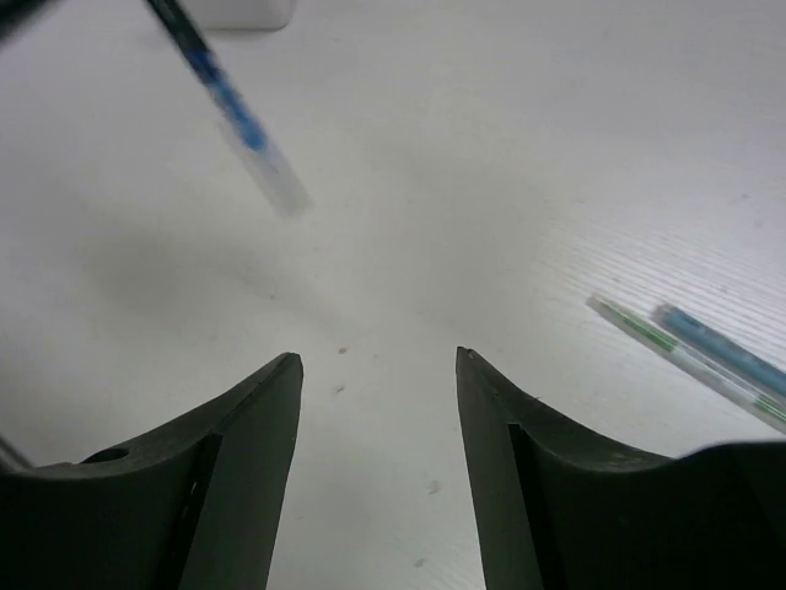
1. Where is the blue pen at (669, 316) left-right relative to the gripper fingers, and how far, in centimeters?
Right 17 centimeters.
